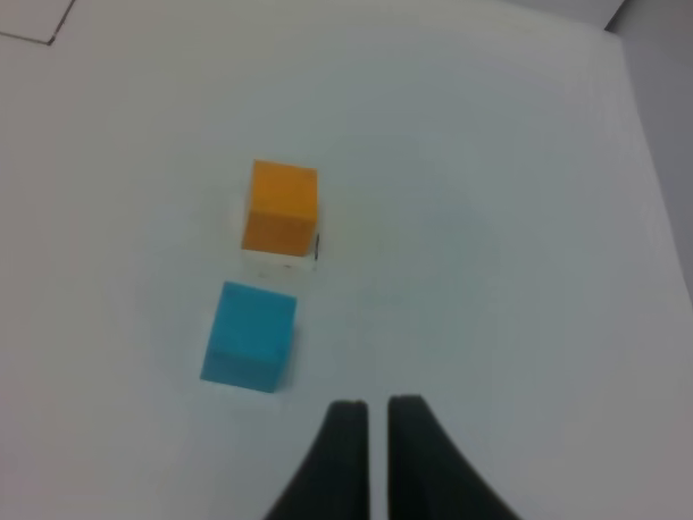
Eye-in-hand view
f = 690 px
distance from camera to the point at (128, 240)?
416 mm
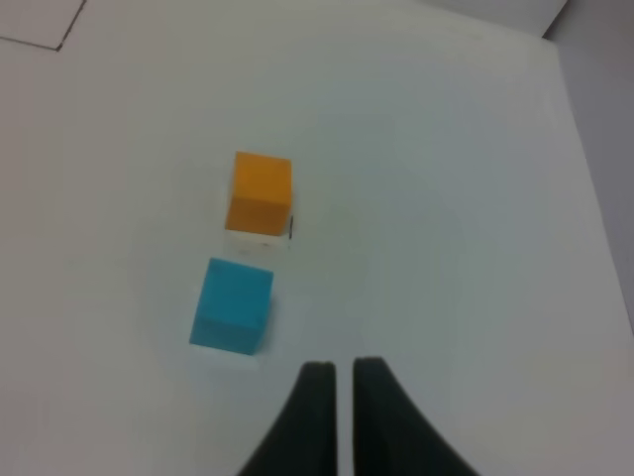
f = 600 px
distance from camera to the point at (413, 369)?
411 mm
